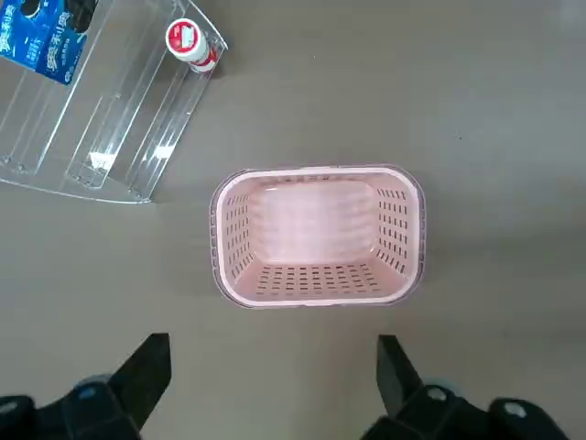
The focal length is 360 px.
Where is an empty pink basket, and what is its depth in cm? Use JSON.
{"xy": [317, 236], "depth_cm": 66.8}
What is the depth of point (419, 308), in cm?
69.2
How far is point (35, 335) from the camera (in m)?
0.704
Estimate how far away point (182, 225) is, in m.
0.673
